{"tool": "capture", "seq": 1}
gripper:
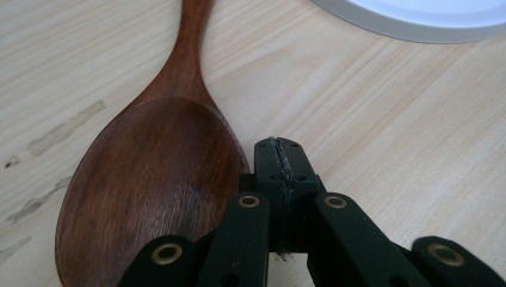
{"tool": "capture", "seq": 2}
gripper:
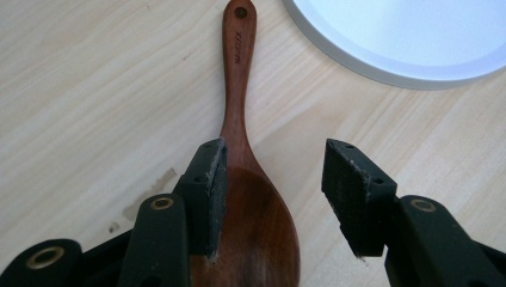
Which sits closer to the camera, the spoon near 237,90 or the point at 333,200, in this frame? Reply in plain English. When the spoon near 237,90 and the point at 333,200 are compared by distance to the camera, the closer is the point at 333,200.
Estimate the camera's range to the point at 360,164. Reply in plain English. The point at 360,164 appears at a camera distance of 81 millimeters.
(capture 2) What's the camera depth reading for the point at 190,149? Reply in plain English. The photo places the point at 190,149 at a depth of 165 millimeters.
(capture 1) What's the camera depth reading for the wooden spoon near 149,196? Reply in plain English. The estimated depth of the wooden spoon near 149,196 from the camera is 92 millimeters.
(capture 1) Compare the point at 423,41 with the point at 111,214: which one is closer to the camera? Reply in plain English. Of the point at 423,41 and the point at 111,214, the one in front from the camera's view is the point at 111,214.
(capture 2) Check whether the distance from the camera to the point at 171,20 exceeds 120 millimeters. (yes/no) yes
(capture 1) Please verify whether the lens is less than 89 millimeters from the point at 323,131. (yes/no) no
